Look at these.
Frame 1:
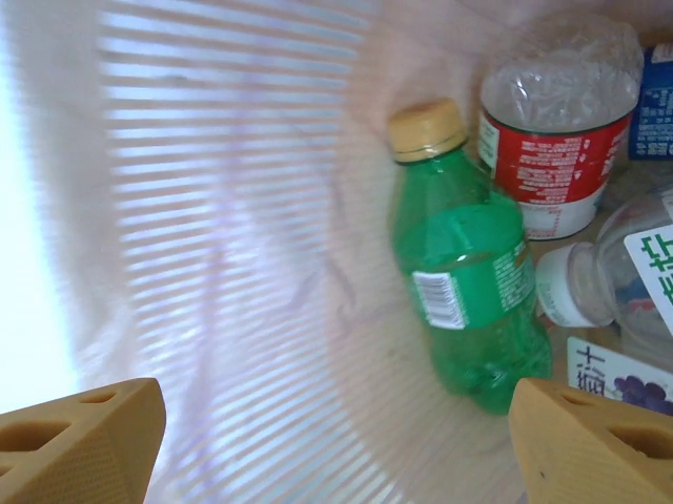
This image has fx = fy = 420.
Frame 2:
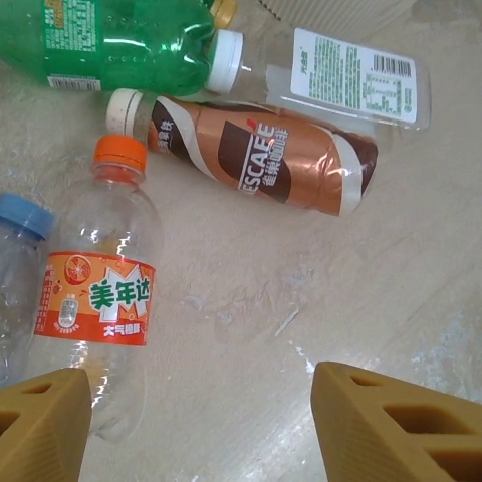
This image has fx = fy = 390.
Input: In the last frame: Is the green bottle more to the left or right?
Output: Left.
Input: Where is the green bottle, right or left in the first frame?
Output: Right.
